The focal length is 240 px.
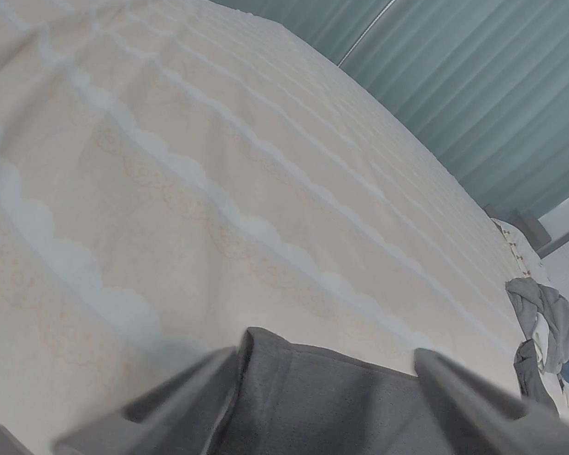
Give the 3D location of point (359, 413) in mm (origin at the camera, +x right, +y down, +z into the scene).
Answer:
(31, 85, 87)

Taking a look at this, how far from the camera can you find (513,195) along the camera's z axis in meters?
1.161

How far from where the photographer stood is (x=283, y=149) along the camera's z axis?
0.672 ft

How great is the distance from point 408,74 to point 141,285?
4.810ft

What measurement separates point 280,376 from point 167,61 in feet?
0.881

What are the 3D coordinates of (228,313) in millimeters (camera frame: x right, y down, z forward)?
(-25, 37, 99)

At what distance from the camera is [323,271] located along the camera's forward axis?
0.471 feet

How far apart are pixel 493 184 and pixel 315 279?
1.721m

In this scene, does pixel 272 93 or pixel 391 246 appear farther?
pixel 272 93

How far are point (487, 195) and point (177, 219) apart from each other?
1806 mm

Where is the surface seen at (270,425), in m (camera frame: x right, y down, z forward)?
(-0.008, 0.071, 0.070)

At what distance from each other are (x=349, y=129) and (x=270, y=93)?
0.477ft

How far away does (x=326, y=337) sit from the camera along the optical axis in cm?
11.5

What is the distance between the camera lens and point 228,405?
7.3 cm

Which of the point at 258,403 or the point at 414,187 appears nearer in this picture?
the point at 258,403

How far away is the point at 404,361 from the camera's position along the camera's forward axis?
0.425 ft

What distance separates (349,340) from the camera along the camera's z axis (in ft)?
0.398

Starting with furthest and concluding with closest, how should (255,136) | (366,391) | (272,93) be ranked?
(272,93), (255,136), (366,391)

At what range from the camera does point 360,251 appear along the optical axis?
0.576 feet

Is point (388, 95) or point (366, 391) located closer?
point (366, 391)

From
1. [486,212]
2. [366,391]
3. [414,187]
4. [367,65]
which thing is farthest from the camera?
[486,212]

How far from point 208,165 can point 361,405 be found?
157 millimetres

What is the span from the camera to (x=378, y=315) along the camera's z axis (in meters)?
0.144
